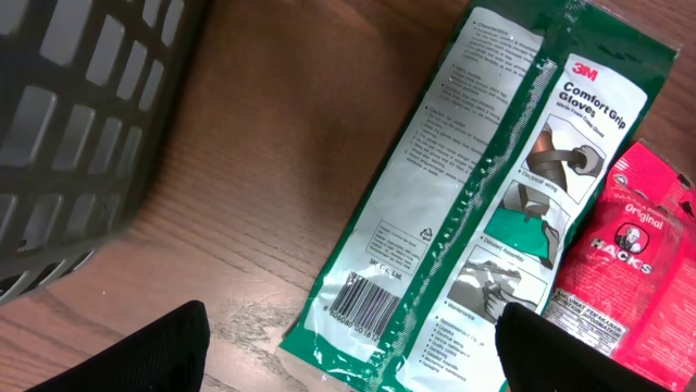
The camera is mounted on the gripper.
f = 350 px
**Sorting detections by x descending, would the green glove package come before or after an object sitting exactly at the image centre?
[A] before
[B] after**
[A]

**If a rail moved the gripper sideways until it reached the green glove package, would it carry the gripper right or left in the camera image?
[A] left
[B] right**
[B]

